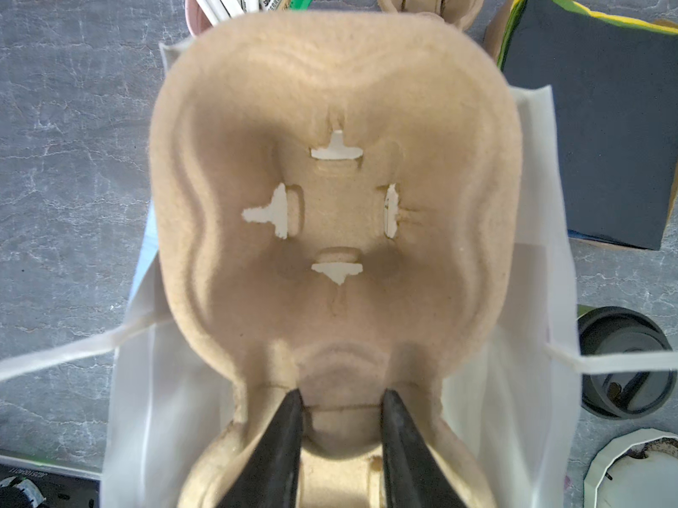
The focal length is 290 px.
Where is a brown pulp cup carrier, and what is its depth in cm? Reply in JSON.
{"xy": [334, 131], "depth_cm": 10.4}
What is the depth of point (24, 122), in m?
0.35
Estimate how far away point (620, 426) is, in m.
0.36
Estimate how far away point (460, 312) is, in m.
0.09
